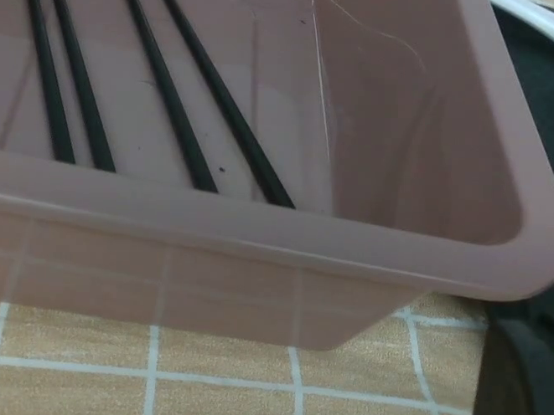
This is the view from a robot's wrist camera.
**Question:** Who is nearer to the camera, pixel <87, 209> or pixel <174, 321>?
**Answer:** Pixel <87, 209>

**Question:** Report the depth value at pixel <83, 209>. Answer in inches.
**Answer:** Roughly 6.4 inches

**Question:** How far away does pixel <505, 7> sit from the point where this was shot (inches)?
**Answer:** Roughly 17.7 inches

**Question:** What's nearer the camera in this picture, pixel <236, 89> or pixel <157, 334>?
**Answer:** Pixel <157, 334>

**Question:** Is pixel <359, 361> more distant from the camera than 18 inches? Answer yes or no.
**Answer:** No

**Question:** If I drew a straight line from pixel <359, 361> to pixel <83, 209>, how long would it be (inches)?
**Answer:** Roughly 5.4 inches

